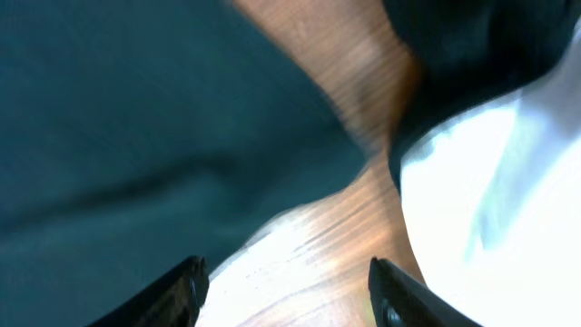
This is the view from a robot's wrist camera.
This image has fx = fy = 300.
Prompt: Would the white cloth located at column 491, row 168 get closer to the centre if the camera's view shifted right?
Response: yes

Prompt: Because of the black garment located at column 174, row 136, which side of the frame is the risky lane, left or right?
Response: left

Prompt: If you pull the white cloth located at column 491, row 168 toward the centre of the photo, on which side of it are you, right or left?
Response: left

Prompt: Which half of the picture (left or right) would you mask so that the part of the black garment located at column 174, row 136 disappears?
Response: left

